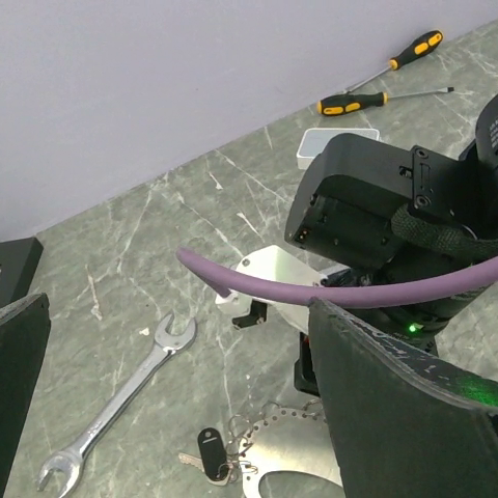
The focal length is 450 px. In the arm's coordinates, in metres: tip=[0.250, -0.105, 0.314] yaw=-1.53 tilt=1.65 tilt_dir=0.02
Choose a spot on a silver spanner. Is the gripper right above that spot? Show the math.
Silver spanner: pixel (66, 461)
Going straight down, the gripper lands: below the picture
Gap right in the picture ≈ -0.200 m
Gap up in the picture ≈ 0.064 m
Picture right, in the arm's axes = (cos(yaw), sin(yaw)) = (cos(-1.53), sin(-1.53)) = (0.041, -0.999)
Picture up, in the arm's axes = (-sin(yaw), cos(yaw)) = (0.999, 0.041)
Move = gap right × picture right + gap up × picture up = -0.200 × (0.041, -0.999) + 0.064 × (0.999, 0.041) = (0.056, 0.202) m
Goal = tip + move = (0.250, -0.105) + (0.056, 0.202) = (0.306, 0.097) m
Length of the move = √(0.056² + 0.202²) = 0.210 m
Lined up (within 0.02 m)? 0.210 ≥ 0.02, so no
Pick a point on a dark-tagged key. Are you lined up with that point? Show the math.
Dark-tagged key: pixel (211, 443)
Going straight down, the gripper lands: below the picture
Gap right in the picture ≈ -0.052 m
Gap up in the picture ≈ 0.066 m
Picture right, in the arm's axes = (cos(yaw), sin(yaw)) = (cos(-1.53), sin(-1.53)) = (0.041, -0.999)
Picture up, in the arm's axes = (-sin(yaw), cos(yaw)) = (0.999, 0.041)
Move = gap right × picture right + gap up × picture up = -0.052 × (0.041, -0.999) + 0.066 × (0.999, 0.041) = (0.064, 0.055) m
Goal = tip + move = (0.250, -0.105) + (0.064, 0.055) = (0.314, -0.050) m
Length of the move = √(0.064² + 0.055²) = 0.084 m
Lined up (within 0.02 m)? 0.084 ≥ 0.02, so no
